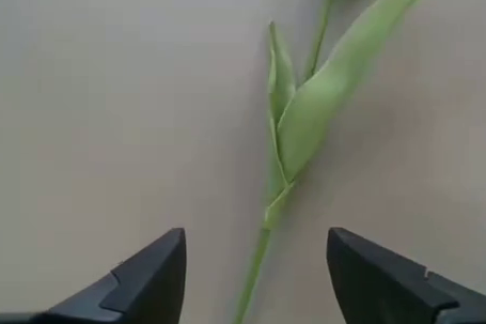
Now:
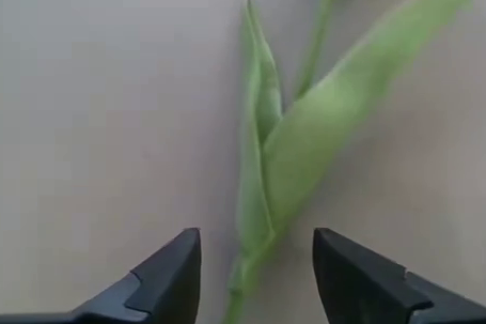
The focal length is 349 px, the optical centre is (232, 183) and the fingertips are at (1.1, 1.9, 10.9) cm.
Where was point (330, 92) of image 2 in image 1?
[324, 76]
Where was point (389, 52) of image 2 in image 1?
[366, 40]
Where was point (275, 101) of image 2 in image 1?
[289, 92]
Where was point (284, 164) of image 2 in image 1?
[292, 134]
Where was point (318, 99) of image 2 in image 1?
[315, 83]
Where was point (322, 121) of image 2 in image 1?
[318, 100]
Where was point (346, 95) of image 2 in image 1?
[336, 78]
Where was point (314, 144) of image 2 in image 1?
[315, 117]
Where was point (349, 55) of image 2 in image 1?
[338, 45]
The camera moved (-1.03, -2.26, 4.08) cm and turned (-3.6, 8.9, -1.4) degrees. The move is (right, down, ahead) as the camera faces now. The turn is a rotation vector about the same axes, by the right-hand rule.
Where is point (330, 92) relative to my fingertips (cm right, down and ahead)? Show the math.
In image 1: (324, 76)
Lens distortion: small
With the camera's turn undone = (324, 76) rotated by (3.6, -8.9, 1.4) degrees = (272, 57)
Shift in x = 272 - 330 = -58 px
Pixels from centre = 272 - 232 = 40 px
Depth = (focal length * move right - pixels from centre * move ahead) / shift = (349 * (-1.03) - 40 * 4.08) / (-58) = (-359.47 - 163.2) / (-58) = -522.67 / (-58) = 9.0 cm
Right of the camera = (x - centre x) * depth / focal length = (330 - 232) * 9.0 / 349 = 2.5 cm
Down from the camera = (y - centre y) * depth / focal length = (92 - 183) * 9.0 / 349 = -2.3 cm
Offset = (right, down, depth) - fingertips = (2.5, -2.3, 9.0) - (1.1, 1.9, 10.9) = (1.4, -4.2, -1.9) cm
Between the fingers? no
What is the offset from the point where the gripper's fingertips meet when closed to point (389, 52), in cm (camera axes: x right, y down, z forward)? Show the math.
In image 1: (366, 40)
Lens distortion: small
With the camera's turn undone = (366, 40) rotated by (3.6, -8.9, 1.4) degrees = (313, 24)
Shift in x = 313 - 389 = -76 px
Pixels from centre = 313 - 232 = 81 px
Depth = (focal length * move right - pixels from centre * move ahead) / shift = (349 * (-1.03) - 81 * 4.08) / (-76) = (-359.47 - 330.48) / (-76) = -689.95 / (-76) = 9.1 cm
Right of the camera = (x - centre x) * depth / focal length = (389 - 232) * 9.1 / 349 = 4.1 cm
Down from the camera = (y - centre y) * depth / focal length = (52 - 183) * 9.1 / 349 = -3.4 cm
Offset = (right, down, depth) - fingertips = (4.1, -3.4, 9.1) - (1.1, 1.9, 10.9) = (3.0, -5.3, -1.8) cm
Between the fingers? no
